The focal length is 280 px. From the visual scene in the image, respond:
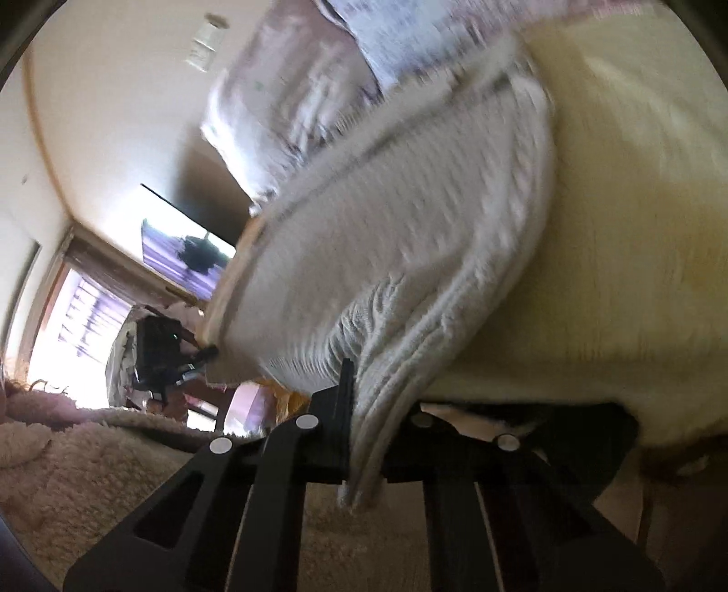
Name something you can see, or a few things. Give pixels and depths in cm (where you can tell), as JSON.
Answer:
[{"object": "bedspread", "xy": [637, 227]}, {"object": "pillows", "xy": [319, 82], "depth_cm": 40.1}, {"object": "sweater", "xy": [408, 236]}]

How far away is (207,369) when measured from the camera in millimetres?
361

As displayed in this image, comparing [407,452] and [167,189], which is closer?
[407,452]

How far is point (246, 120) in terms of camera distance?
1.576 feet

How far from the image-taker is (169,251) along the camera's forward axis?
122.8 centimetres

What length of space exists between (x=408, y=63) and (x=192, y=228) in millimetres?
1060

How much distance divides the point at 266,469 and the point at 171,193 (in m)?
1.31

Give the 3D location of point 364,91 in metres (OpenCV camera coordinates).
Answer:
(0.000, -0.350, 0.386)

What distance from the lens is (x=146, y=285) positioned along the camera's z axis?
2.78 metres

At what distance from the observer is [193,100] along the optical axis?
1.903 ft

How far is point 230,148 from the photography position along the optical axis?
0.57m

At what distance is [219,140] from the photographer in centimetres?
57.5

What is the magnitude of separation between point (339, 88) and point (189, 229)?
3.074 feet

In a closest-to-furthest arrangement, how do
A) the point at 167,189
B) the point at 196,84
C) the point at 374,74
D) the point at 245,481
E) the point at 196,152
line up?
1. the point at 245,481
2. the point at 374,74
3. the point at 196,84
4. the point at 196,152
5. the point at 167,189

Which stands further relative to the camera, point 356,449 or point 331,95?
point 331,95

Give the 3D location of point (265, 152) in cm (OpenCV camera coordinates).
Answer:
(-22.3, -32.5, 54.3)

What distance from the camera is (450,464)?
6.1 centimetres

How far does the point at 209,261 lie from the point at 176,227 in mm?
245
